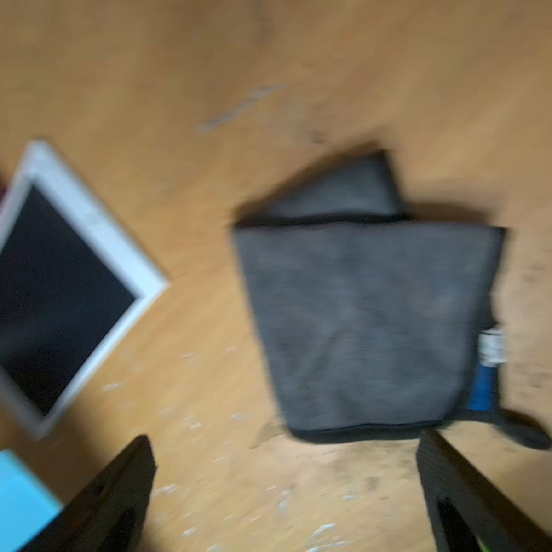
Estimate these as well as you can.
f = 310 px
Left or right: which way must the jaws travel to line up with the white-framed tablet near 62,284?
Left.
find the forward offset of the white-framed tablet near 62,284 from the fingertips along the approach axis
Answer in m.
About 0.193 m.
